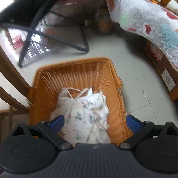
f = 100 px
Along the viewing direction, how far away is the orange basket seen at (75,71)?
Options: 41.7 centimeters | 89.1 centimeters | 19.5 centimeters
41.7 centimeters
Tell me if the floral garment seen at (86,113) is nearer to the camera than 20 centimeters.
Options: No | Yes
No
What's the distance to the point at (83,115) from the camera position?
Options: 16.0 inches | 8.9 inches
16.0 inches
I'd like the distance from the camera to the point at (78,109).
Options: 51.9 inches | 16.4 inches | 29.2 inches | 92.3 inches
16.4 inches
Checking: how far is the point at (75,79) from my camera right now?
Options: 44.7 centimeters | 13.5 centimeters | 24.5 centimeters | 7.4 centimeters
44.7 centimeters
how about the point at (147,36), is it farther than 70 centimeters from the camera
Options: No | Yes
No
